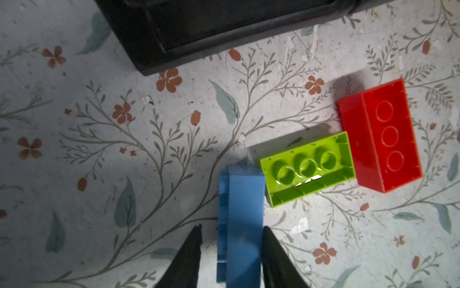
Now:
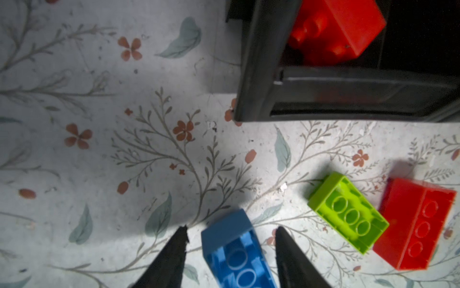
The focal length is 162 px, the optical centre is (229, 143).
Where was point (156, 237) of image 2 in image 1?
[128, 227]
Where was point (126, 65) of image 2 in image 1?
[54, 71]
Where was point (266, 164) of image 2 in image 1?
[215, 121]
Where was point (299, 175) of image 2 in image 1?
[253, 122]
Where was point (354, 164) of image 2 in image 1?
[310, 93]
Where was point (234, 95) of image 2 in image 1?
hidden
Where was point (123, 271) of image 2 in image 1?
[106, 270]
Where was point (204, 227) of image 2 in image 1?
[173, 203]
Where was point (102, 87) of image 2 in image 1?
[39, 97]
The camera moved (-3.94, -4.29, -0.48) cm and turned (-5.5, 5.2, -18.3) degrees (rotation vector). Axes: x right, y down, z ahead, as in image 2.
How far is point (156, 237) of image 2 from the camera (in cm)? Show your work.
Same point in image 1: (128, 227)
Lens distortion: small, but non-square pixels can throw off triangulation
Depth by eye ≈ 11.0 cm
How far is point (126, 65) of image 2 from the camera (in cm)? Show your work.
Same point in image 1: (54, 71)
Lens distortion: small, but non-square pixels can throw off triangulation
Depth by eye ≈ 8.8 cm
